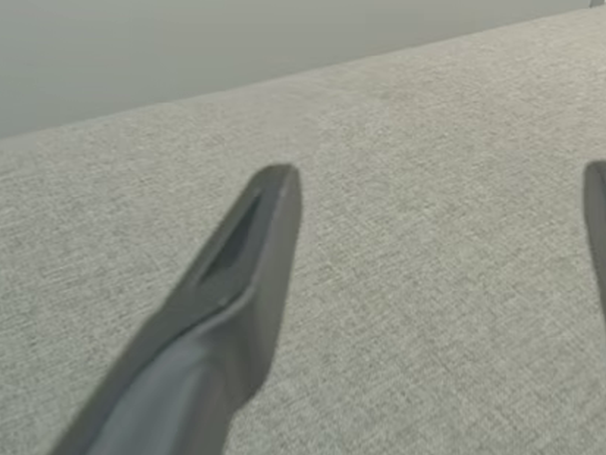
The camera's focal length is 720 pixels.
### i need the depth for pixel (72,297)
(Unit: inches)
9.5 inches

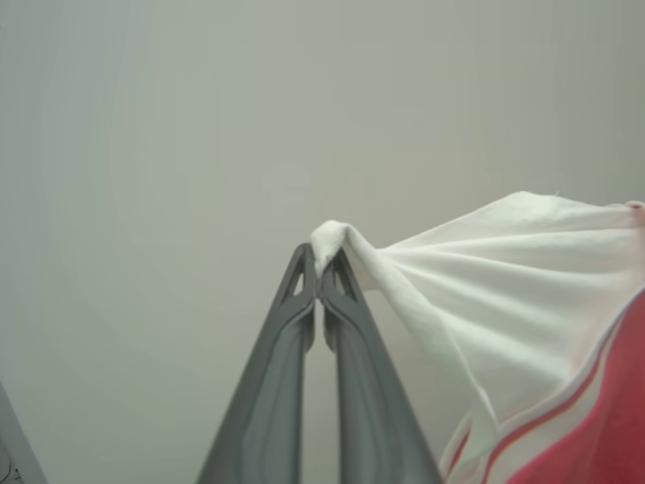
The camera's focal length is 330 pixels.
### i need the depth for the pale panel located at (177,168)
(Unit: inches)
15.7 inches

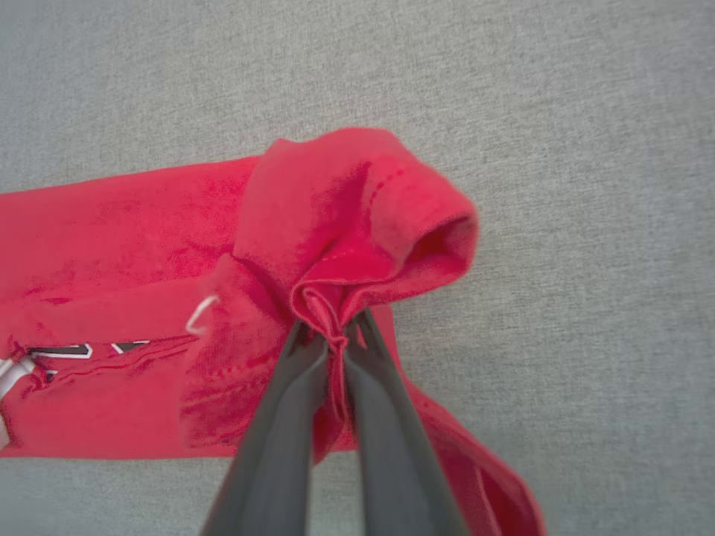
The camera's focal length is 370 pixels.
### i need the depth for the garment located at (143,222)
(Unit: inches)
6.9 inches

